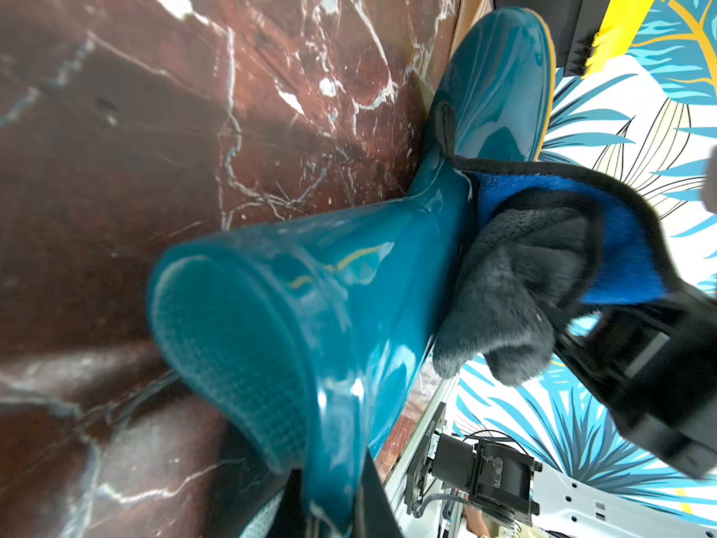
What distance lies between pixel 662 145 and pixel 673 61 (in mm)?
133

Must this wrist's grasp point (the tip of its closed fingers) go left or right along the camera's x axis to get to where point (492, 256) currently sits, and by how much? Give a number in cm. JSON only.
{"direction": "right", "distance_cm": 8.9}

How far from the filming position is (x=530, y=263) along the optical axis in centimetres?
18.2

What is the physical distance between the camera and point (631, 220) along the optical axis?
0.17 metres

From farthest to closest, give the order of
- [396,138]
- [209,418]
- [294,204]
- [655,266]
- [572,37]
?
[572,37], [396,138], [655,266], [294,204], [209,418]

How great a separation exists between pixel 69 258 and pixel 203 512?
0.10 metres

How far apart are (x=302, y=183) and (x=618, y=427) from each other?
20.2 cm

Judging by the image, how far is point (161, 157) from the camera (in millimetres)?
77

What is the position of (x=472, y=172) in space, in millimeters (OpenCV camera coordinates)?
(74, -59, 204)

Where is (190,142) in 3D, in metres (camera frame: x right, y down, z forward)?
(-0.049, -0.035, 0.083)

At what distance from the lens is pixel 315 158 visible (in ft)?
0.45

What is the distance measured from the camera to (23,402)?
59 mm

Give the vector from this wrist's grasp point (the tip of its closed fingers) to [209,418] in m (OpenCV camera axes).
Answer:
(-0.045, 0.000, 0.009)

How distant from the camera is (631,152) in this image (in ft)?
2.01

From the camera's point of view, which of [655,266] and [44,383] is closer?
[44,383]

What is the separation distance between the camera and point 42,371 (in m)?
0.06

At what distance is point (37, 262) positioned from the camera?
5.7 centimetres

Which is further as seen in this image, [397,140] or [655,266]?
[397,140]

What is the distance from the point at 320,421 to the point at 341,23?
15.6 cm

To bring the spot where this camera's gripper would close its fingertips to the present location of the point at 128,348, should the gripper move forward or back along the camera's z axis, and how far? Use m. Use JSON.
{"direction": "back", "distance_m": 0.019}

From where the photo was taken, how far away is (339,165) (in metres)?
0.16

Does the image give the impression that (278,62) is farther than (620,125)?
No

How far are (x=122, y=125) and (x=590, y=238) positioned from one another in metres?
0.21

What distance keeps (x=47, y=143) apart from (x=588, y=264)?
0.22 metres

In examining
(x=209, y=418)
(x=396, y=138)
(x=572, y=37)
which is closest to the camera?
(x=209, y=418)

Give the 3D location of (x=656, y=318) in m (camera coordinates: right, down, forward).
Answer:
(0.149, 0.023, 0.166)

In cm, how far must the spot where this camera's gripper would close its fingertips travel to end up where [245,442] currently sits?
5.1
